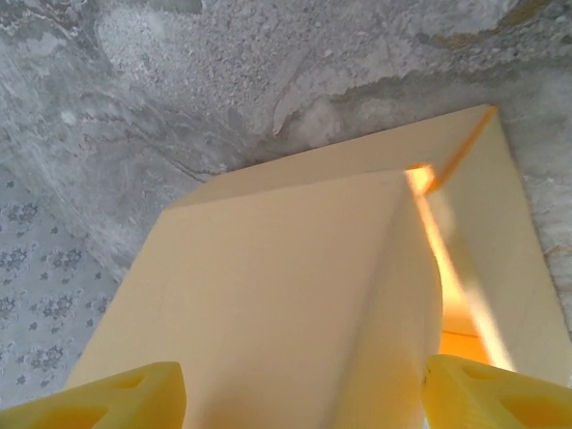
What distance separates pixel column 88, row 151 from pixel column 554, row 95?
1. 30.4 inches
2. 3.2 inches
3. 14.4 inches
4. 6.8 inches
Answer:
3. 14.4 inches
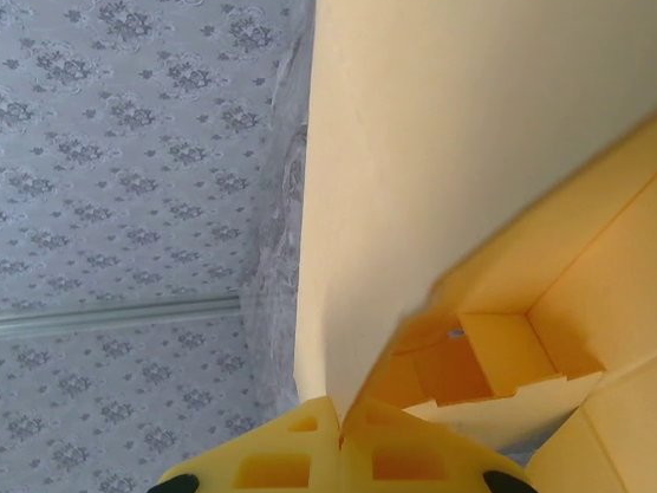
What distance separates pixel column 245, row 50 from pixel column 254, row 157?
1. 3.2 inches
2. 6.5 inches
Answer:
2. 6.5 inches
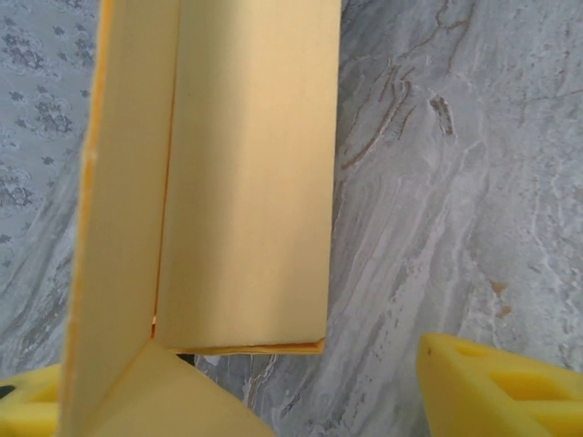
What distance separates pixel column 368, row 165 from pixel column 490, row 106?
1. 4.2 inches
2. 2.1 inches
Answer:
2. 2.1 inches
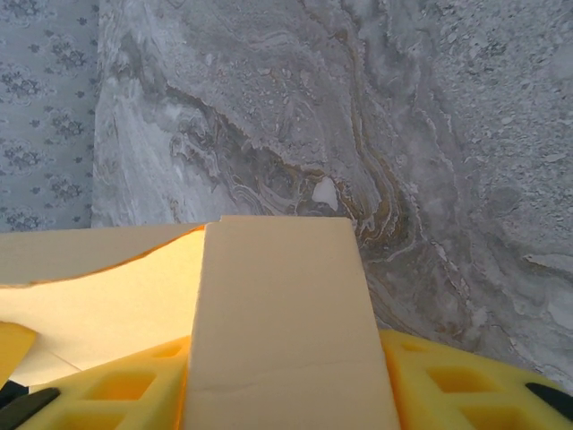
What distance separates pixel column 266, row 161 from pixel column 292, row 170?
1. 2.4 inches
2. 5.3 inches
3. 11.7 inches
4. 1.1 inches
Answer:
4. 1.1 inches
